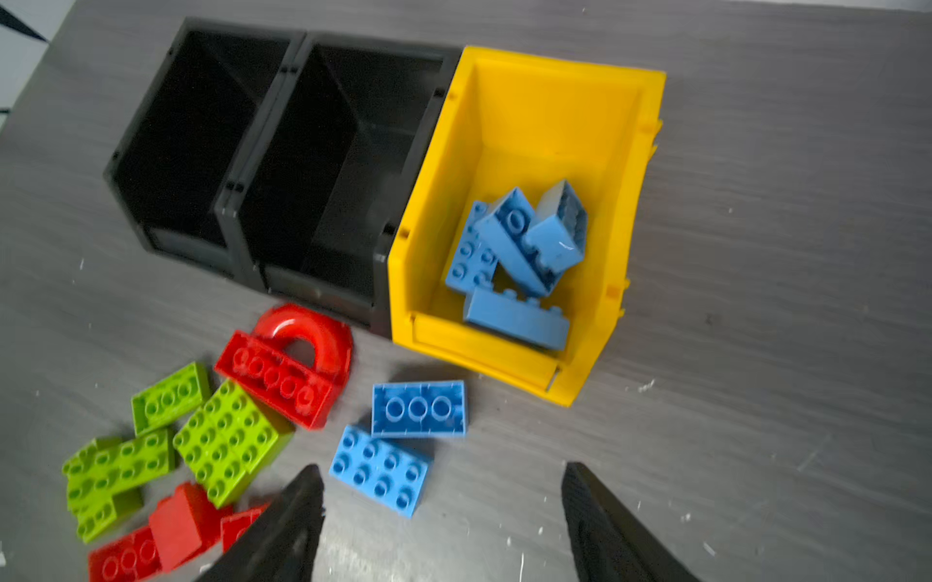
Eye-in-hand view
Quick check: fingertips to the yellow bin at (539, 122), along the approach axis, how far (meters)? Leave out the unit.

0.193

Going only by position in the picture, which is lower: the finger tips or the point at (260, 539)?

the point at (260, 539)

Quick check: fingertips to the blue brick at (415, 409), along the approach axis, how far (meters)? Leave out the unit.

0.105

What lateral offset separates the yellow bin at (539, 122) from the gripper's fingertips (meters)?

0.068 to the right

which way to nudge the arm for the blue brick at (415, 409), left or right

left

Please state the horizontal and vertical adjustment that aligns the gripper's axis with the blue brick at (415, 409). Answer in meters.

0.019 to the left and 0.079 down

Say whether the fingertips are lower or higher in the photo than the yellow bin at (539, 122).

lower

